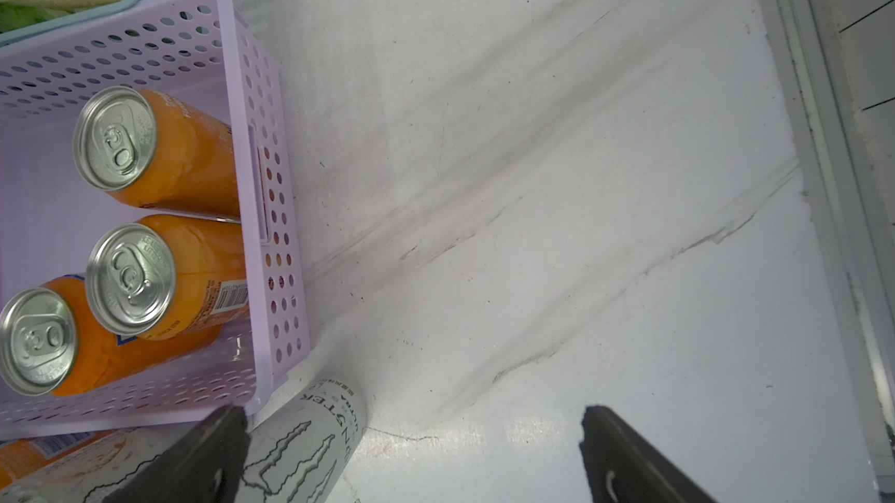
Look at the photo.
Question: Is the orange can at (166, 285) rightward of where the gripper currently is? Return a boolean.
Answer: False

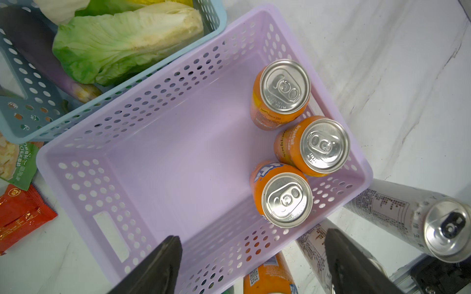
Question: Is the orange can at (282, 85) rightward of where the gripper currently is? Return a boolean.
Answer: True

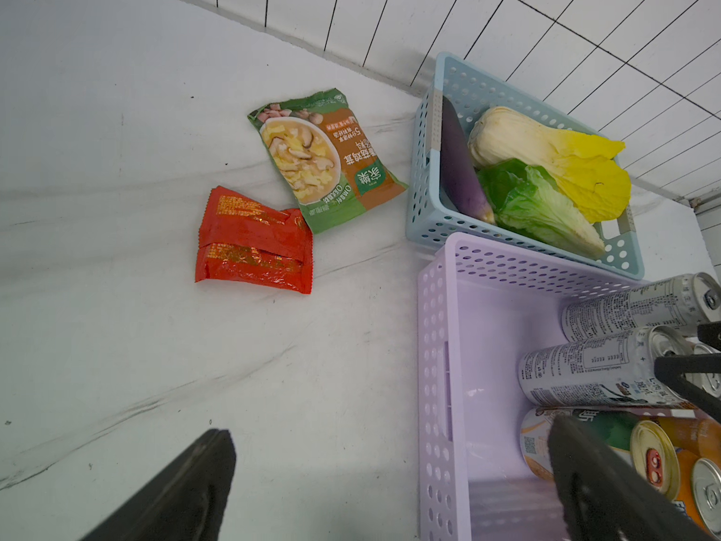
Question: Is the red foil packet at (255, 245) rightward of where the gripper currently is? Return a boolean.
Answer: False

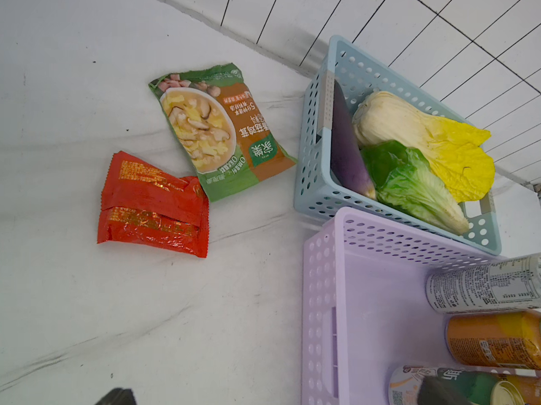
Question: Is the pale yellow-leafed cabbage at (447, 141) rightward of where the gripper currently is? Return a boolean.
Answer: True

